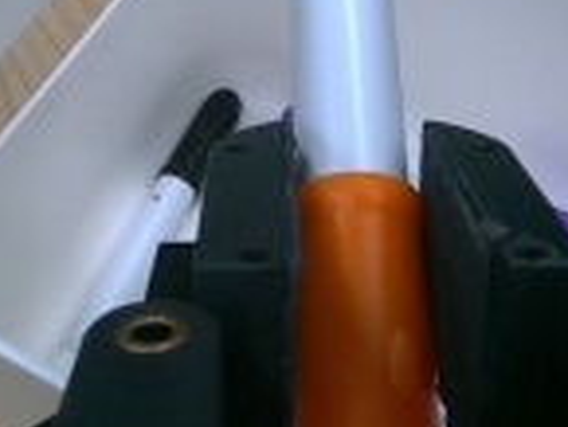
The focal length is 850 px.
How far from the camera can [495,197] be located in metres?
0.08

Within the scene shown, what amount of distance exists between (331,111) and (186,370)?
0.161 feet

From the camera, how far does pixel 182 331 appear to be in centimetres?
6.8

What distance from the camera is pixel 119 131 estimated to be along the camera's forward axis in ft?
0.93

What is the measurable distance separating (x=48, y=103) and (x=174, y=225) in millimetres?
68

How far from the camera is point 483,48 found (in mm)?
286

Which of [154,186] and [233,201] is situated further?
[154,186]

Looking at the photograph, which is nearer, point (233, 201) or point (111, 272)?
point (233, 201)

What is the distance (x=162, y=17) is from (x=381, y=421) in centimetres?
21.6

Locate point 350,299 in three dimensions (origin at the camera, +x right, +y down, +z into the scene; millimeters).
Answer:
(7, 9, 90)

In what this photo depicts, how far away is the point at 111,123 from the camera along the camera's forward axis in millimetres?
277

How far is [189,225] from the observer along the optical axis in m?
0.29

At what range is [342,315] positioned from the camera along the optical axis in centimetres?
9.0

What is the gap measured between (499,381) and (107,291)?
0.21 meters

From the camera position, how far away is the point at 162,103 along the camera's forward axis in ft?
1.00

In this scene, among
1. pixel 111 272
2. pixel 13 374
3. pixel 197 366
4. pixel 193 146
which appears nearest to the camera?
pixel 197 366

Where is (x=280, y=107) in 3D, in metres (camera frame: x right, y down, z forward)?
(-0.001, -0.042, 0.331)
